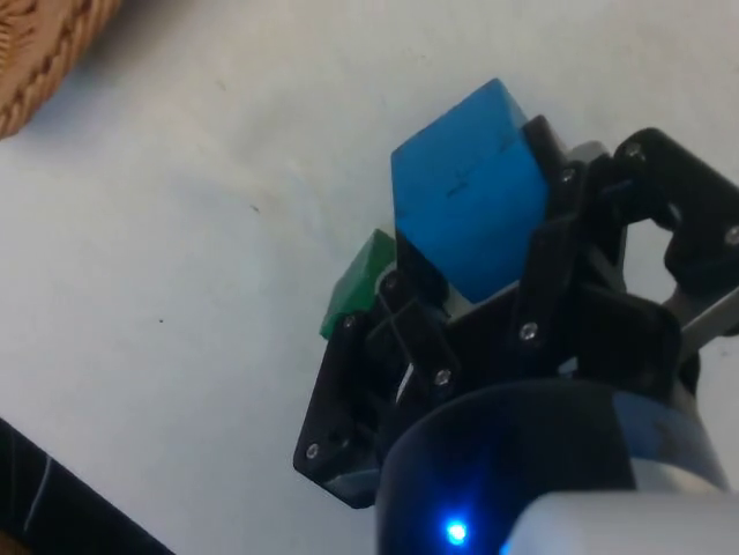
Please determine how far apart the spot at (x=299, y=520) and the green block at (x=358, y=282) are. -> roughly 267 millimetres
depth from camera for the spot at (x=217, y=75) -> roughly 354 millimetres
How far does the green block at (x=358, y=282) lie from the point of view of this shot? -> roughly 353 millimetres
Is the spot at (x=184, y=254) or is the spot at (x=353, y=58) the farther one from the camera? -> the spot at (x=184, y=254)
